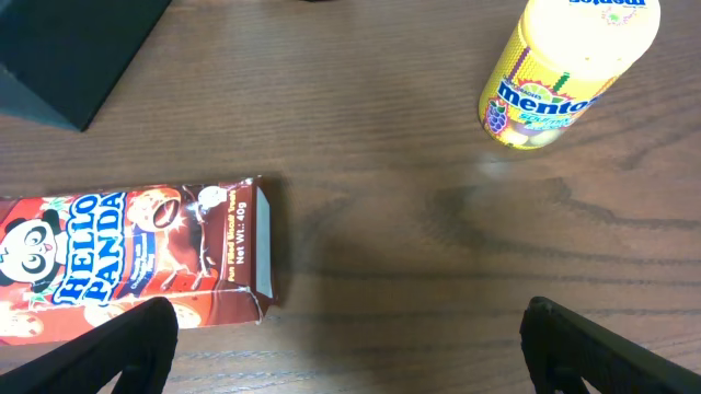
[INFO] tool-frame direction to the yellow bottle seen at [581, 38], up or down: up
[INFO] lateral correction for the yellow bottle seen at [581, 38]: right
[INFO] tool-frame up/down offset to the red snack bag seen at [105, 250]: down: 20 mm
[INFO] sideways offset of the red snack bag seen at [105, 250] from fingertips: left: 113 mm
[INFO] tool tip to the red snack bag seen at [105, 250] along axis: 66 mm
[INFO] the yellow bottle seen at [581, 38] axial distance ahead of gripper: 98 mm
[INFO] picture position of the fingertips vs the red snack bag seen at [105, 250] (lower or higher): lower
